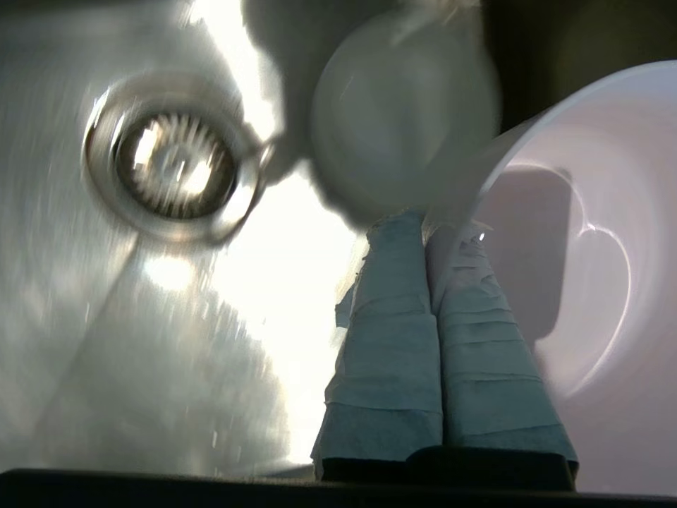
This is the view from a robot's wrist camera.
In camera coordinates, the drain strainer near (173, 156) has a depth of 32.2 cm.
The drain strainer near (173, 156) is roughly 11.7 cm across.
